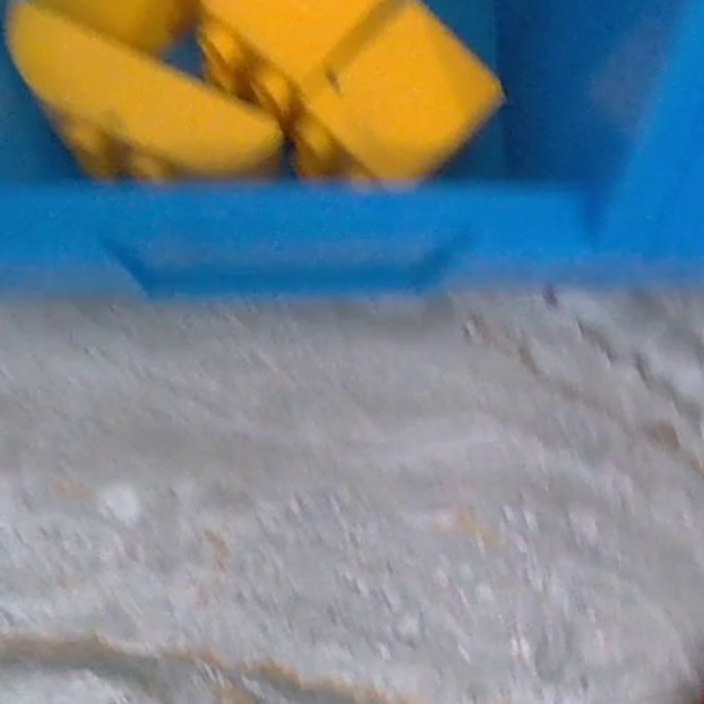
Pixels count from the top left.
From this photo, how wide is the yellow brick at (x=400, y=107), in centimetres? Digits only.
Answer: 4.3
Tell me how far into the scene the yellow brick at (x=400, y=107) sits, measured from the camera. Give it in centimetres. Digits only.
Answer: 19.4
